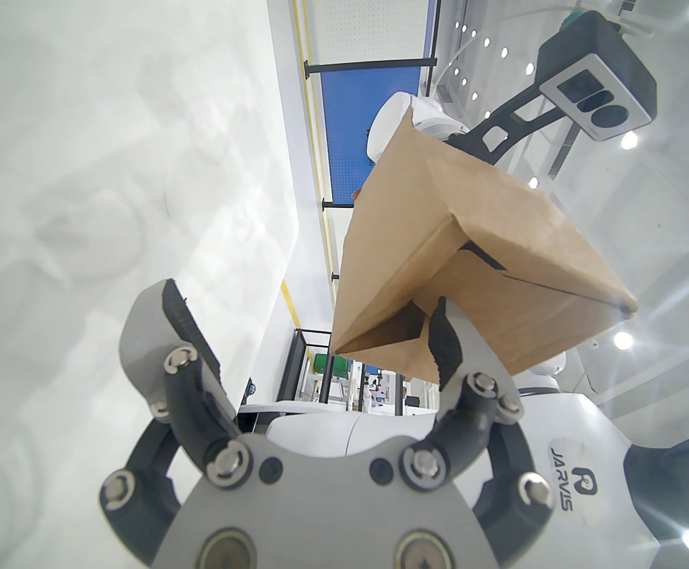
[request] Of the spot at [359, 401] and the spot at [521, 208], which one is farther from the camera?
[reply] the spot at [359, 401]
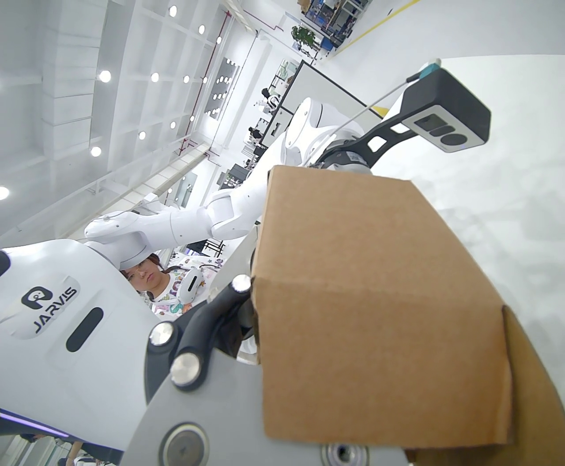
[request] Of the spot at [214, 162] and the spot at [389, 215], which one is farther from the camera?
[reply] the spot at [214, 162]
